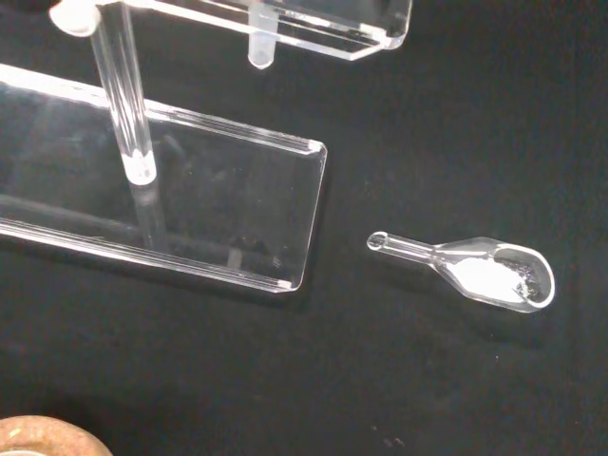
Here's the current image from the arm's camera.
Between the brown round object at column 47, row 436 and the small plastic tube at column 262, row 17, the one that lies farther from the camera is the brown round object.
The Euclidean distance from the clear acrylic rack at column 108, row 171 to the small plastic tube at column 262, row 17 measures 19.9 centimetres.
